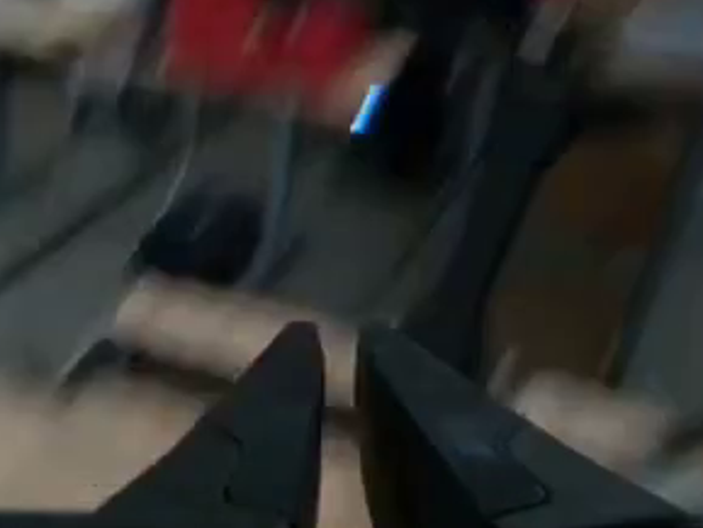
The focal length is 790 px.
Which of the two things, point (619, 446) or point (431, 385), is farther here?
point (619, 446)

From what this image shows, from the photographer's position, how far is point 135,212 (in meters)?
3.240

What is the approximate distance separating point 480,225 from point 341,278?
2152mm

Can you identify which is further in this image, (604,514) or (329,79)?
(329,79)

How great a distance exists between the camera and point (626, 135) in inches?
95.99

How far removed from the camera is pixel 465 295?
2.502 feet

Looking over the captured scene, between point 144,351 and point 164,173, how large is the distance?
284.4 centimetres

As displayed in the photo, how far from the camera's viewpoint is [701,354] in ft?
9.295

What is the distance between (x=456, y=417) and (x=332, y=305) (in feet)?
8.766

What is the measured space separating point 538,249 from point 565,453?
8.426 ft

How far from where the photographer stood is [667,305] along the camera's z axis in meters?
3.084

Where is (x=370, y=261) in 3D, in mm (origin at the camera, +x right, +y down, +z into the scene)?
(67, -12, 3057)

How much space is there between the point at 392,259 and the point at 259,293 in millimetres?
620

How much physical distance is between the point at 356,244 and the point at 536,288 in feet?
2.707

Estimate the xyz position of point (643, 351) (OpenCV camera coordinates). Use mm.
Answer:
(983, 295, 2791)

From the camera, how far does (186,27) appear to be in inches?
86.30

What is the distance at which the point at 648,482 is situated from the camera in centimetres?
75.8

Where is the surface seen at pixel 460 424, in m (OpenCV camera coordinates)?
(0.010, 0.015, 0.076)

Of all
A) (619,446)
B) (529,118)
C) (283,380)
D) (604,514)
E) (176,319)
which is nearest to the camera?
(604,514)

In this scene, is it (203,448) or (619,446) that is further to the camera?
(619,446)

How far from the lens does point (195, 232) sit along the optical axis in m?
2.630

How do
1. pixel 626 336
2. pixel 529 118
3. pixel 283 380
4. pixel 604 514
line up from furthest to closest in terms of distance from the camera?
pixel 626 336 > pixel 529 118 > pixel 283 380 > pixel 604 514

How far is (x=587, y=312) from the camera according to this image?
2576mm
